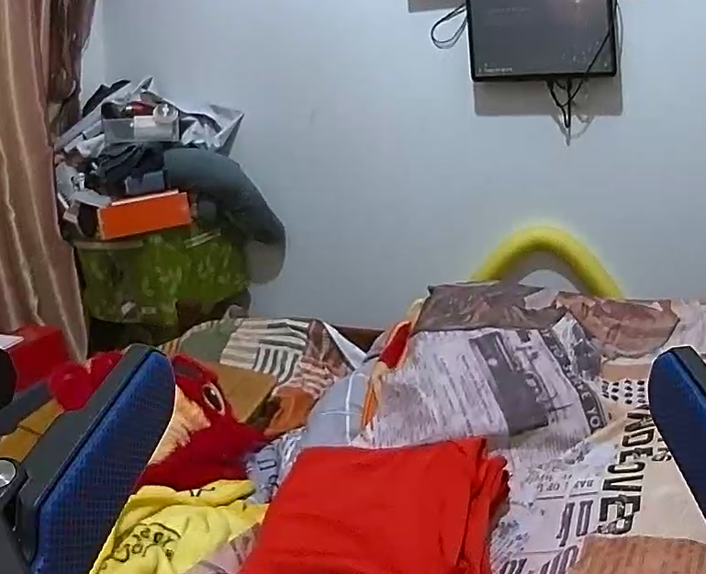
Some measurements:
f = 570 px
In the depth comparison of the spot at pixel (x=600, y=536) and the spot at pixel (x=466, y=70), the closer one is the spot at pixel (x=600, y=536).
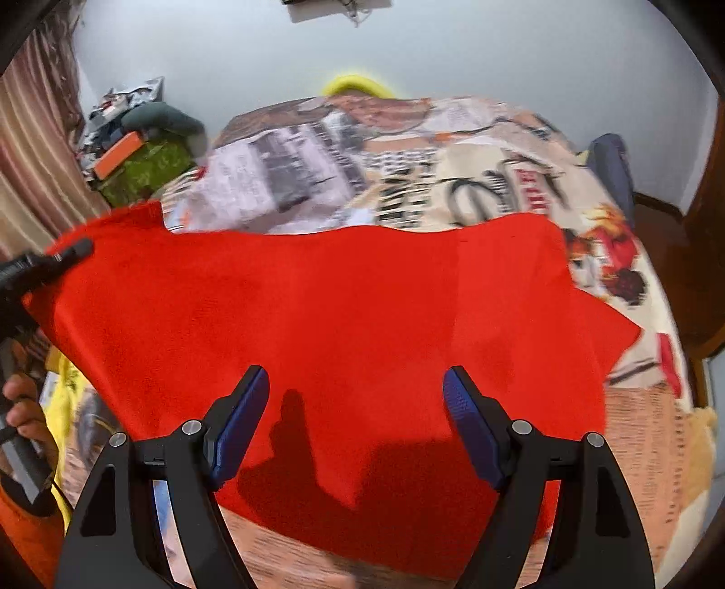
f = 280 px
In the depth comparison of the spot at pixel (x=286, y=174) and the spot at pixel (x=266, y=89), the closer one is the spot at pixel (x=286, y=174).
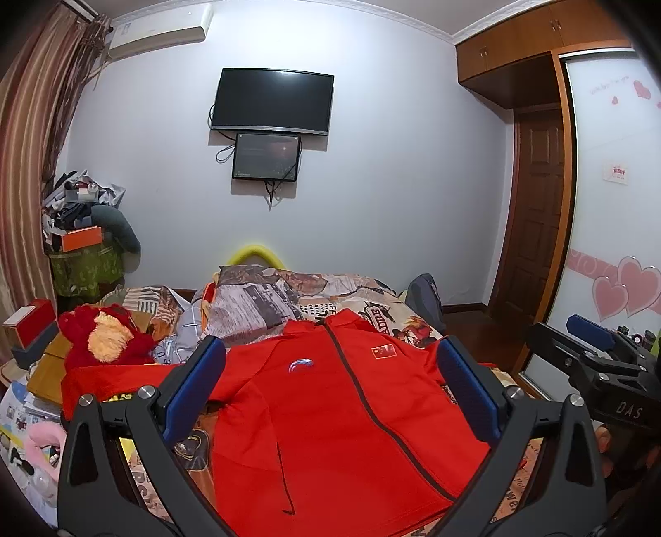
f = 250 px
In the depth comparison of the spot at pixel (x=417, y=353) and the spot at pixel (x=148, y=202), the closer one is the spot at pixel (x=417, y=353).
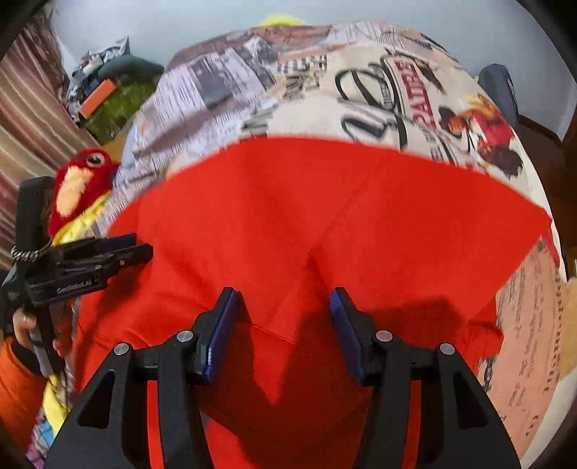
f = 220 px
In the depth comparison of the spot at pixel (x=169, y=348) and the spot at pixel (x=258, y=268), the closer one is the spot at pixel (x=169, y=348).
